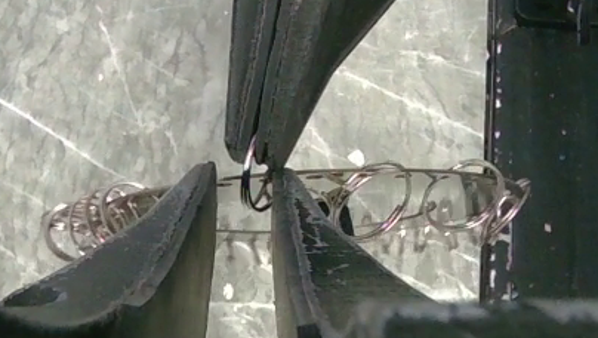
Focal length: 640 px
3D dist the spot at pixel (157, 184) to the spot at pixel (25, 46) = 154mm.
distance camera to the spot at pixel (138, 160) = 398mm.
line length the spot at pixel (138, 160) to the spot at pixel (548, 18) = 269mm.
